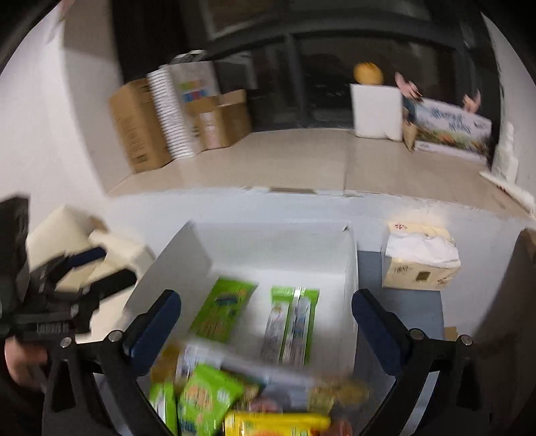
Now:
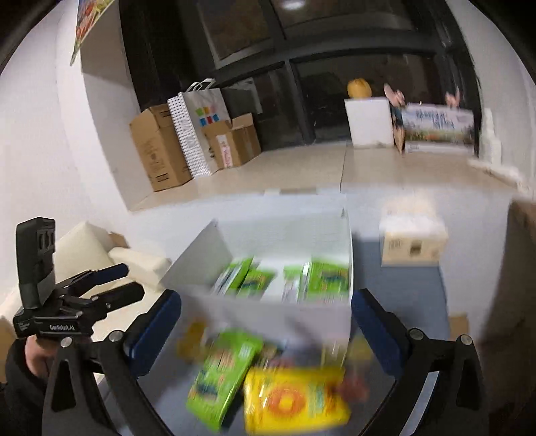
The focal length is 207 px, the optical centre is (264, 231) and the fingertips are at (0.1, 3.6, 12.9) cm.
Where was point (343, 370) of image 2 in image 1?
[329, 418]
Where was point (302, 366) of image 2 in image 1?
[285, 412]
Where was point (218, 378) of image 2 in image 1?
[196, 416]
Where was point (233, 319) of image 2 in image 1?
[210, 349]
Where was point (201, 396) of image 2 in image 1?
[179, 431]
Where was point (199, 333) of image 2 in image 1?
[173, 360]
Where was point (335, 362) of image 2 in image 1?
[322, 407]
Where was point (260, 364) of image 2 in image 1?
[241, 407]
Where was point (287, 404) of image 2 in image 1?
out of view
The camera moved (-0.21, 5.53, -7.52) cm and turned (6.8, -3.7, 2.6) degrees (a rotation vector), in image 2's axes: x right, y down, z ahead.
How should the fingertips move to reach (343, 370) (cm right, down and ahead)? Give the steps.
In image 1: (329, 418)
Lens distortion: too large to triangulate
Depth by eye ≈ 20.7 cm
Right of the camera ≈ 10.2 cm
Down from the camera ≈ 17.8 cm
Offset = (right, down, depth) − fingertips = (10.2, 17.8, 20.7) − (0.1, 3.6, 12.9) = (10.1, 14.2, 7.8) cm
Would the fingertips close on that exact spot? no
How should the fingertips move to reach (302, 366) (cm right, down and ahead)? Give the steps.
In image 1: (285, 412)
Lens distortion: too large to triangulate
Depth by eye ≈ 23.9 cm
Right of the camera ≈ 5.3 cm
Down from the camera ≈ 18.7 cm
Offset = (right, down, depth) − fingertips = (5.3, 18.7, 23.9) − (0.1, 3.6, 12.9) = (5.2, 15.1, 11.0) cm
Would the fingertips close on that exact spot? no
